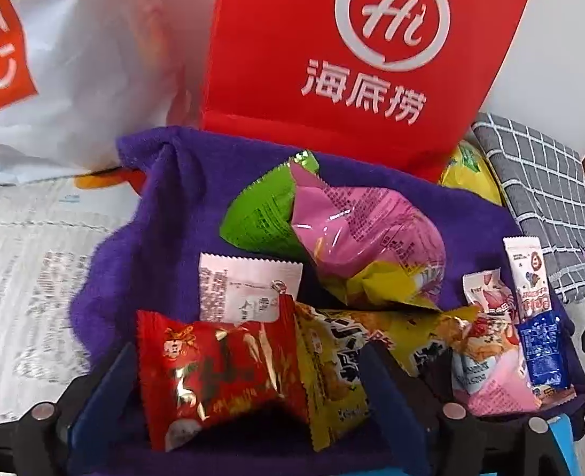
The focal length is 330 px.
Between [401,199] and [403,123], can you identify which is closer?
[401,199]

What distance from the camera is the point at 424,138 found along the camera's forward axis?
253 millimetres

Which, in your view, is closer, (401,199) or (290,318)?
(290,318)

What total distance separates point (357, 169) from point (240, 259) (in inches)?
4.97

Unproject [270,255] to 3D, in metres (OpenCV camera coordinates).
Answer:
(-0.013, 0.010, 0.186)

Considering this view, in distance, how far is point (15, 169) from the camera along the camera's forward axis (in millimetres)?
176

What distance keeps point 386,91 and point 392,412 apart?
21.2cm

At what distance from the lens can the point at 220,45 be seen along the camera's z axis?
0.182m

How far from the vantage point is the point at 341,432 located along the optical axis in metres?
0.128

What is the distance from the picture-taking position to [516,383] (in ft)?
0.447

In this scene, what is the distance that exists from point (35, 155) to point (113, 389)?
187mm

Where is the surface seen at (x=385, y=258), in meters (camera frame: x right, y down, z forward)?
(0.040, 0.008, 0.136)

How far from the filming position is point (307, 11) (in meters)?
0.170

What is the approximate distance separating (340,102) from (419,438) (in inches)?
8.46

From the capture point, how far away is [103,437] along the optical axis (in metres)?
0.066

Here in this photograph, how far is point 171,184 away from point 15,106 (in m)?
0.117

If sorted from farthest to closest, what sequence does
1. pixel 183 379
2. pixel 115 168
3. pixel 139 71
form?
pixel 115 168 → pixel 139 71 → pixel 183 379

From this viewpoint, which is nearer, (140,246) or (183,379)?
(183,379)

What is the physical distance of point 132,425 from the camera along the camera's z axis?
9.1 cm

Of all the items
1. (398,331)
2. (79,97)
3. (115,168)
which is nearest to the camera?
(398,331)

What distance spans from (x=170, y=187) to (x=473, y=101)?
9.73 inches

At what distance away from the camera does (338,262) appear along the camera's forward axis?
139 millimetres

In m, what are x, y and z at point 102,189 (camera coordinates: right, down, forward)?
(-0.133, -0.037, 0.203)
